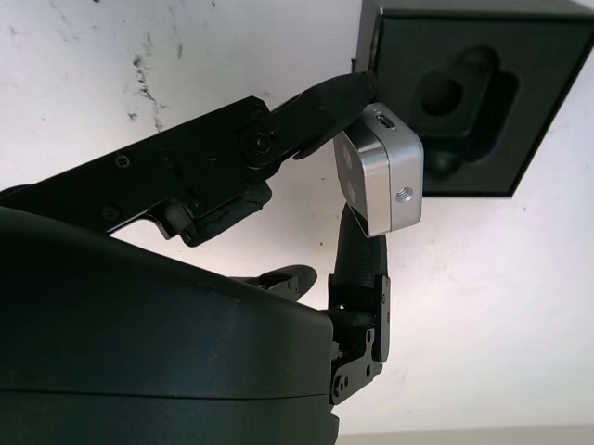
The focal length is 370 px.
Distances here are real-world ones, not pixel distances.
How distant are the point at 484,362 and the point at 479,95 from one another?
0.367 m

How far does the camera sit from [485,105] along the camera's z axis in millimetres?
161

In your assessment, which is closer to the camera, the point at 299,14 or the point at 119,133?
the point at 299,14

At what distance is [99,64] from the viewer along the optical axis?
6.91 inches

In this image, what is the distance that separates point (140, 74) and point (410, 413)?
1.817ft

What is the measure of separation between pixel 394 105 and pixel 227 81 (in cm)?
8.5

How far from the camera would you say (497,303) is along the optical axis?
334 millimetres

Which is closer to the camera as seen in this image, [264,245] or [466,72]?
[466,72]

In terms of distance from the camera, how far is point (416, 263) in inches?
11.42

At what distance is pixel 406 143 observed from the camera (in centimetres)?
11.2

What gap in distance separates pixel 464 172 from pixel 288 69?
10.1 cm

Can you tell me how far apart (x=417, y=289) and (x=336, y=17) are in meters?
0.229

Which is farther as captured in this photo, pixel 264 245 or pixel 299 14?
pixel 264 245

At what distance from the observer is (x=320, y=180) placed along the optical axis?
22.9 centimetres

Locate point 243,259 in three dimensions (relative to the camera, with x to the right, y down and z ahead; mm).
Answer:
(-47, 27, 282)

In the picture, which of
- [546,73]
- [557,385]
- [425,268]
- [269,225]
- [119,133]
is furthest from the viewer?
[557,385]

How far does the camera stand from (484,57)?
0.143 m

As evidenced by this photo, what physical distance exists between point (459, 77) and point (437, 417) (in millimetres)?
556

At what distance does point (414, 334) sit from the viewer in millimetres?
369

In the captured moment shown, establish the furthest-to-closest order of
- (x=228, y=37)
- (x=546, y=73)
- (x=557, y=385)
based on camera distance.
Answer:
(x=557, y=385) > (x=228, y=37) > (x=546, y=73)

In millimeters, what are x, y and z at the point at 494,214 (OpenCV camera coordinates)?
(133, -6, 254)

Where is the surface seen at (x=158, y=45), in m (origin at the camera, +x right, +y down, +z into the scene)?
(-0.069, -0.084, 0.170)

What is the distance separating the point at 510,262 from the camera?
0.958ft
